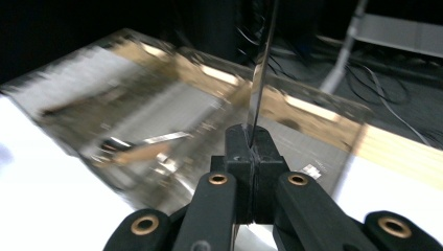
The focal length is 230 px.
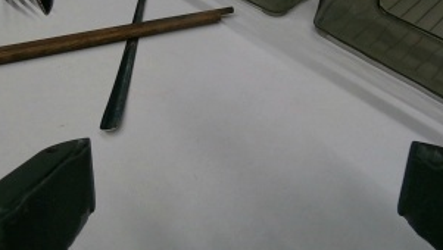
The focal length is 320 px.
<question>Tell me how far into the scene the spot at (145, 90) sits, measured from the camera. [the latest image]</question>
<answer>Measured from the camera, the spot at (145, 90) is 7.2 in away.</answer>
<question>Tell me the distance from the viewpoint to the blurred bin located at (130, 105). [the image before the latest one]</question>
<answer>The depth of the blurred bin located at (130, 105) is 17.3 in.</answer>
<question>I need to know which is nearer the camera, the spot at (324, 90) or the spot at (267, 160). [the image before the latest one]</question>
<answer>Between the spot at (267, 160) and the spot at (324, 90), the nearer to the camera turns out to be the spot at (267, 160).</answer>
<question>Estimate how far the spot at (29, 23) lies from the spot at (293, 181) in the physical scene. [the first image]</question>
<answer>The distance separating the spot at (293, 181) and the spot at (29, 23) is roughly 40.1 in.</answer>
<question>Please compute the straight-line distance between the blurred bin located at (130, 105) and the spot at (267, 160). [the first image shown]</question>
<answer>The estimated distance from the spot at (267, 160) to the blurred bin located at (130, 105) is 16.3 in.</answer>
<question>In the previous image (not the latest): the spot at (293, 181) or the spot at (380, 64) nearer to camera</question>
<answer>Between the spot at (293, 181) and the spot at (380, 64), the one more in the foreground is the spot at (293, 181).</answer>
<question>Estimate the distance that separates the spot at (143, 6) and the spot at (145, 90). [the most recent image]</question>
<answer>The spot at (143, 6) and the spot at (145, 90) sit about 3.3 in from each other.</answer>
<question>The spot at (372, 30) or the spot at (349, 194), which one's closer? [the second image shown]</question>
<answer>Of the spot at (349, 194) and the spot at (372, 30), the shallower in depth is the spot at (349, 194).</answer>
